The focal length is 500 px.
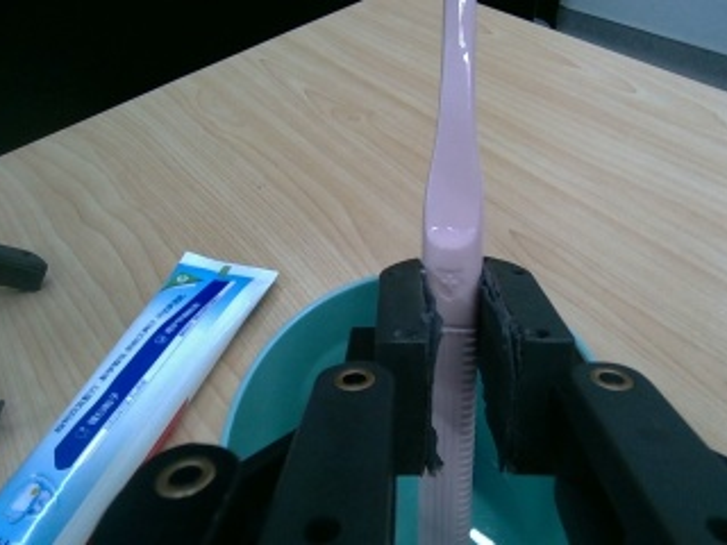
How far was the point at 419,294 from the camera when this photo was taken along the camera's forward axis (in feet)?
0.287

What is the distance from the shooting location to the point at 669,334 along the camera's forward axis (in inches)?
8.51

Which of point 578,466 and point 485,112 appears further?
point 485,112

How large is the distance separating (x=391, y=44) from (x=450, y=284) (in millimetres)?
393

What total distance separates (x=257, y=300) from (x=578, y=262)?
0.167 m

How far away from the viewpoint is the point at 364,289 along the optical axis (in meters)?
0.135

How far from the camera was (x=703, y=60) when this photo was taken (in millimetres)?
1295

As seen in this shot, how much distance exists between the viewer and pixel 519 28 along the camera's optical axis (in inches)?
16.49

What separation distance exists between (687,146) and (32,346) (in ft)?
1.293

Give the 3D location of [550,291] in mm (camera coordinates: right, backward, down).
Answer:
(95, -242, 10)

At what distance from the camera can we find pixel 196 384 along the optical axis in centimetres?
22.8

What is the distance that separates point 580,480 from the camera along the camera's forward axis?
0.215ft

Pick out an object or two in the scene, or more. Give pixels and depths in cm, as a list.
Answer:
- pink toothbrush (453,171): 9.0 cm
- teal cup (269,375): 12.6 cm

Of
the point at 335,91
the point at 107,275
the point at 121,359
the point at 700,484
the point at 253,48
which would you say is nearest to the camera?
the point at 700,484

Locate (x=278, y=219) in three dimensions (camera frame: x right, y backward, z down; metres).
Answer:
(-0.051, -0.304, -0.032)

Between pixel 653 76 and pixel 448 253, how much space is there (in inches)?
14.07

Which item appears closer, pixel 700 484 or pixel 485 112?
pixel 700 484

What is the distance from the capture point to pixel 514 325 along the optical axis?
0.253ft
